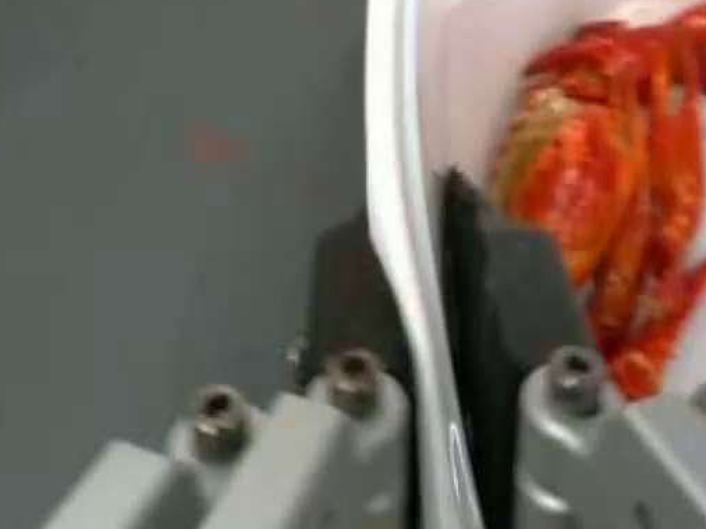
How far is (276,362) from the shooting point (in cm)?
16.3

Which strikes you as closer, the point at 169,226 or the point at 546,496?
the point at 546,496

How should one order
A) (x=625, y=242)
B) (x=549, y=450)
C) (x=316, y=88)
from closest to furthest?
(x=549, y=450)
(x=625, y=242)
(x=316, y=88)

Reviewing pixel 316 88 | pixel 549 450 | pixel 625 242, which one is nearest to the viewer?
pixel 549 450

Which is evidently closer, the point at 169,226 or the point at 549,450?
the point at 549,450

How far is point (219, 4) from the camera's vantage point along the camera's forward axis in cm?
20.1

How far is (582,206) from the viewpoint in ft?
0.503

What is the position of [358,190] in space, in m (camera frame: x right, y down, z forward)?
(0.002, -0.015, 0.180)

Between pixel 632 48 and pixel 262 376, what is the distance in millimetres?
113

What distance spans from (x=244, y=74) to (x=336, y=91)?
0.087 ft

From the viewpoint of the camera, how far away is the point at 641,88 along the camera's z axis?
0.560 feet

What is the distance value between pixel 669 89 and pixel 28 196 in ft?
0.550

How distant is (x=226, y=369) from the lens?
0.162 m

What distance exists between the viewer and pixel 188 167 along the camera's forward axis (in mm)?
181

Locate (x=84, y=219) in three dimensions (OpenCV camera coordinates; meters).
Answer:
(-0.069, -0.009, 0.175)

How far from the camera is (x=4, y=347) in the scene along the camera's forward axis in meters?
0.162

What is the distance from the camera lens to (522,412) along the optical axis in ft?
0.298

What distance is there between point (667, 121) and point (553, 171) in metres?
0.036

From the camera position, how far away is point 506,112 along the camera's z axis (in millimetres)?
170

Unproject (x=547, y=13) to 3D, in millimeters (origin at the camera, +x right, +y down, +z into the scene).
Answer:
(51, -49, 174)

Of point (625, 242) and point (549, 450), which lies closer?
point (549, 450)

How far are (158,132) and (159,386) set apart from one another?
55 millimetres

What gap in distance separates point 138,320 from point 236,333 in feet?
0.078
